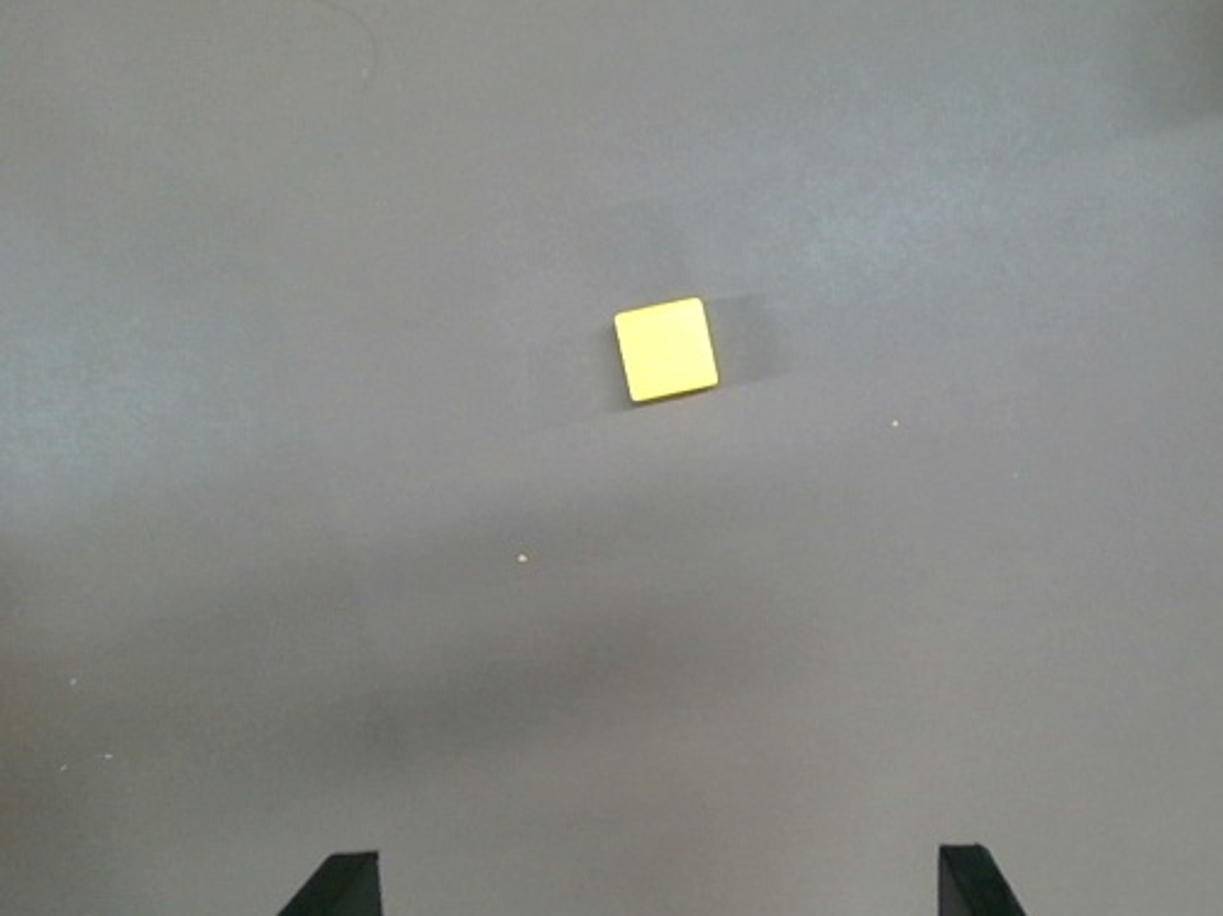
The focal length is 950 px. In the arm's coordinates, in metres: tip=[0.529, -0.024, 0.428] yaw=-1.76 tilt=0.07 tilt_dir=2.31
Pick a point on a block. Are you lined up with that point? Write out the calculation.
Block: pixel (667, 350)
Going straight down, the gripper lands at: (726, 501)
Offset right in the image ≈ -0.030 m
Offset up in the image ≈ 0.092 m
Image right, in the arm's axes = (cos(yaw), sin(yaw)) = (cos(-1.76), sin(-1.76)) = (-0.188, -0.982)
Image up, in the arm's axes = (-sin(yaw), cos(yaw)) = (0.982, -0.188)
Move = offset right · image right + offset up · image up = -0.030 · (-0.188, -0.982) + 0.092 · (0.982, -0.188) = (0.096, 0.012) m
Target = tip + move = (0.529, -0.024) + (0.096, 0.012) = (0.625, -0.012) m
Distance to move = √(0.096² + 0.012²) = 0.097 m
Lined up (within 0.02 m)? 0.097 ≥ 0.02, so no
